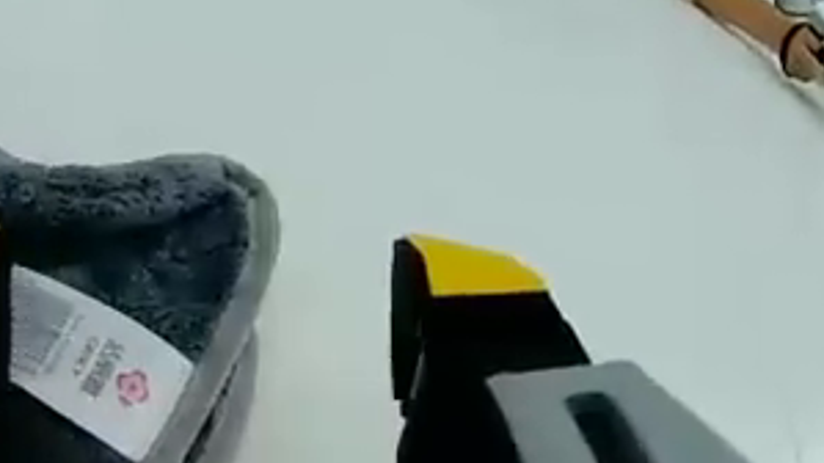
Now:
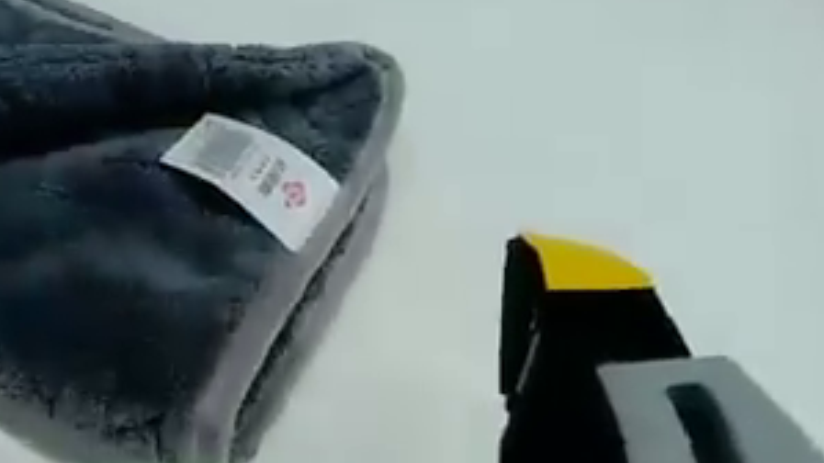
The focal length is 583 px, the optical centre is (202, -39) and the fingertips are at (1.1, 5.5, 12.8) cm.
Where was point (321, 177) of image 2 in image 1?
[168, 358]
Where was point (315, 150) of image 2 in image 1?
[160, 322]
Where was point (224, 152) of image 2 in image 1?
[35, 335]
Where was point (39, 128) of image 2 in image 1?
out of view
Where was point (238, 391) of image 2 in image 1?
out of view
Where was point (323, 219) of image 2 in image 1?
[172, 416]
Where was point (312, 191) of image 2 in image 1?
[157, 380]
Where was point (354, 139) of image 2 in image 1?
[212, 302]
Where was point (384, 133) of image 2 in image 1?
[252, 292]
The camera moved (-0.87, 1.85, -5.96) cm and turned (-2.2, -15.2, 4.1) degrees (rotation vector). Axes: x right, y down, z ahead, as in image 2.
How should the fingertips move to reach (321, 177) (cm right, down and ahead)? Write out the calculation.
In image 1: (168, 358)
Lens distortion: too large to triangulate
Depth ~ 17.1 cm
Right of the camera ~ 3.7 cm
Down from the camera ~ 6.8 cm
From the fingertips = (right, down, depth) - fingertips = (3.7, 6.8, 17.1) - (1.1, 5.5, 12.8) = (2.6, 1.3, 4.3) cm
Would closing now pinch that exact spot? no
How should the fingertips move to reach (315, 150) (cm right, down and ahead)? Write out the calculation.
In image 1: (160, 322)
Lens distortion: too large to triangulate
Depth ~ 17.9 cm
Right of the camera ~ 3.6 cm
Down from the camera ~ 6.1 cm
From the fingertips = (right, down, depth) - fingertips = (3.6, 6.1, 17.9) - (1.1, 5.5, 12.8) = (2.5, 0.6, 5.1) cm
Would closing now pinch that exact spot? no
